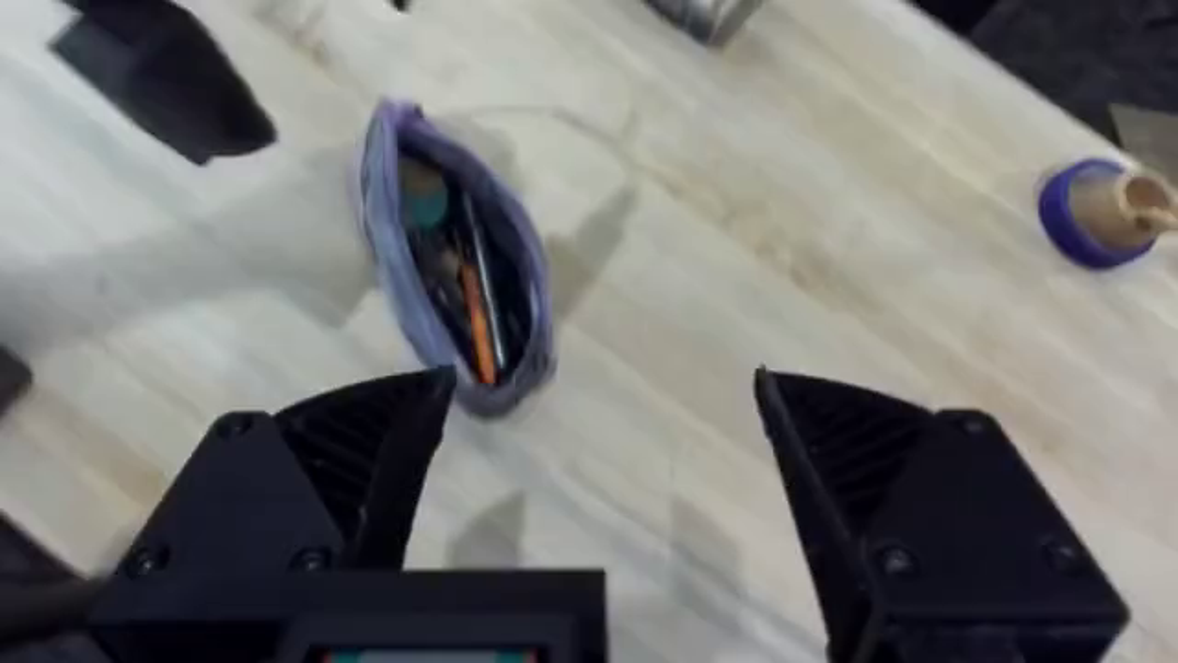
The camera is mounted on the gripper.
[request] The bag: how long in centimetres?
[reply] 21.3 cm
[request] How far does the bag lie from the point of view of this shot in centimetres?
[reply] 44.3 cm
[request] Does a 21 cm opening suffice to grasp the bag across its width? Write 1 for yes and 0 for no.
[reply] 1
